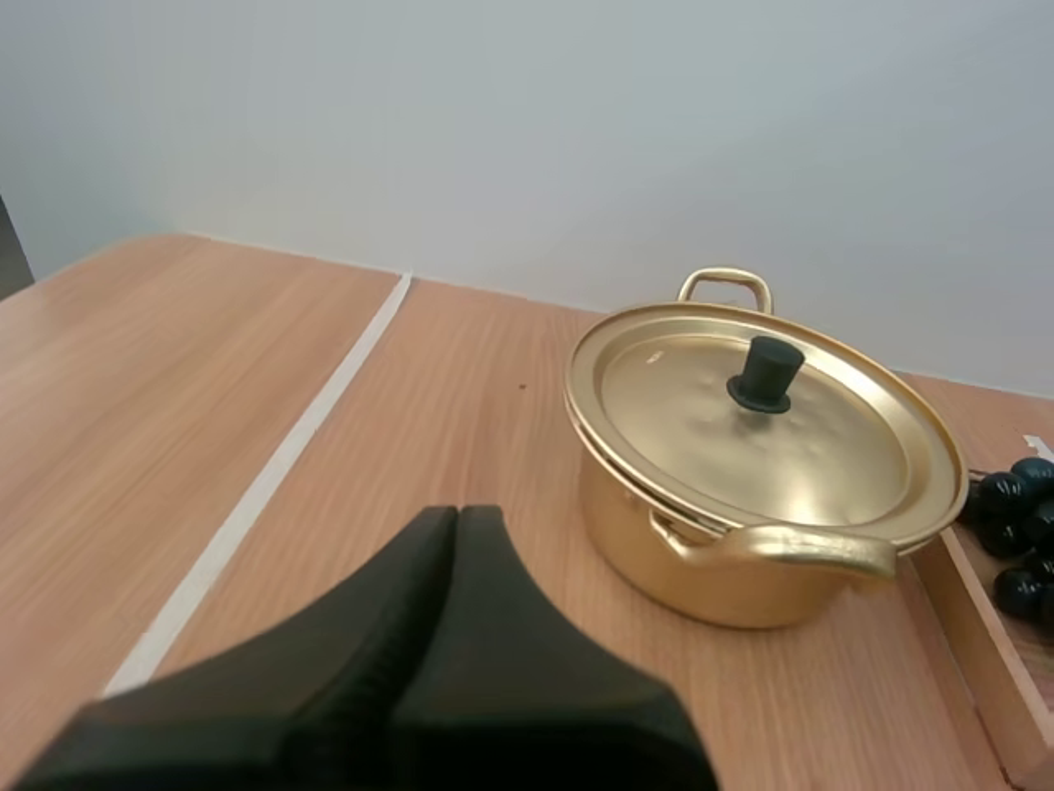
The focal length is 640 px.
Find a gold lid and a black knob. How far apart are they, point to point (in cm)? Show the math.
Gold lid: pixel (858, 457), depth ≈ 25.8 cm
Black knob: pixel (774, 361), depth ≈ 25.5 cm
Offset in the image plane ≈ 5.2 cm
Depth offset = 25.8 - 25.5 = 0.3 cm
Total distance = √(offset in the image plane² + depth offset²) = √(5.2² + 0.3²) = 5.2 cm
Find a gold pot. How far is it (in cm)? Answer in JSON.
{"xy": [763, 468], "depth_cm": 24.3}
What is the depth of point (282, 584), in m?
0.256
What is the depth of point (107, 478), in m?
0.287
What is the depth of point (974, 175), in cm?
40.3
